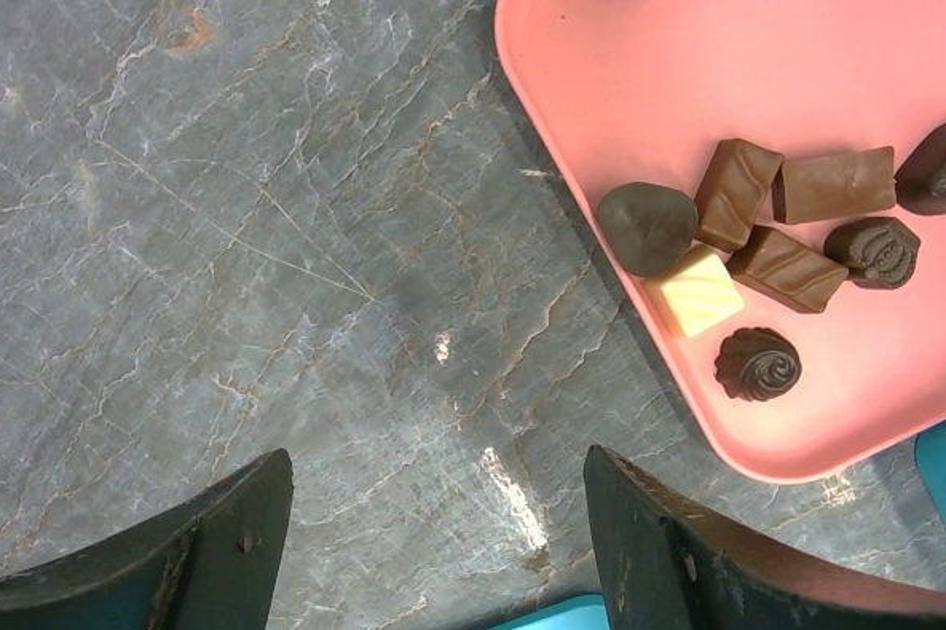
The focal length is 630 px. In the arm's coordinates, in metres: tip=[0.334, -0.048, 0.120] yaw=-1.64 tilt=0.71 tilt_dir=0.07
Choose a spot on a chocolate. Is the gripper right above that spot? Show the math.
Chocolate: at (844, 184)
Going straight down, the gripper lands at: (473, 383)
Offset right in the image ≈ 0.127 m
Offset up in the image ≈ 0.073 m
Image right, in the arm's axes = (cos(yaw), sin(yaw)) = (cos(-1.64), sin(-1.64)) = (-0.069, -0.998)
Image up, in the arm's axes = (-sin(yaw), cos(yaw)) = (0.998, -0.069)
Move = offset right × image right + offset up × image up = 0.127 × (-0.069, -0.998) + 0.073 × (0.998, -0.069) = (0.064, -0.132) m
Goal = tip + move = (0.334, -0.048) + (0.064, -0.132) = (0.398, -0.180) m
Distance to move = √(0.064² + (-0.132)²) = 0.147 m
Lined up (within 0.02 m)? 0.147 ≥ 0.02, so no
